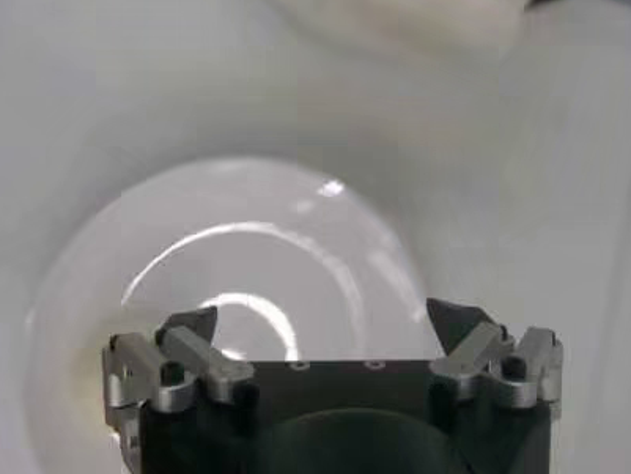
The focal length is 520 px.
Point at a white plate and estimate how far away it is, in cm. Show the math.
Location: (246, 235)
Edges: (26, 363), (392, 231)
Apparent size = √((392 - 26)² + (363 - 231)²) = 389 px
Actual size ≈ 28.5 cm
Depth = focal length · actual size / apparent size = 520 · 28.5 / 389 = 38.1 cm
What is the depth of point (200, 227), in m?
0.39
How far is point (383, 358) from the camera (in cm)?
43.4
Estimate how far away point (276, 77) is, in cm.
41.3
